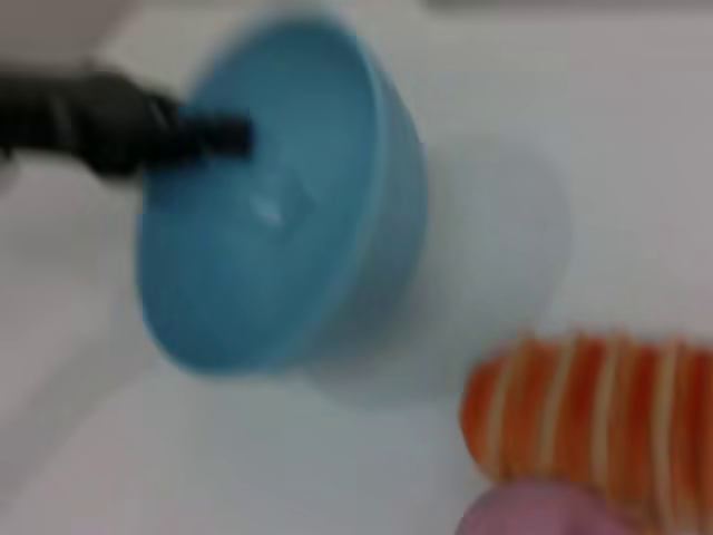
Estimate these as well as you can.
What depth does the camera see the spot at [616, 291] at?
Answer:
Estimated at 28.0 cm.
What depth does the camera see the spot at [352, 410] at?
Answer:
Estimated at 31.3 cm.
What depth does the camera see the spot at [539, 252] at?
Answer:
Estimated at 30.4 cm.
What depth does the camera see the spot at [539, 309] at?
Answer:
Estimated at 29.3 cm.
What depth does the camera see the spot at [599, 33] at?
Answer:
Estimated at 35.7 cm.
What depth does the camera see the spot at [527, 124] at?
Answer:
Estimated at 34.6 cm.
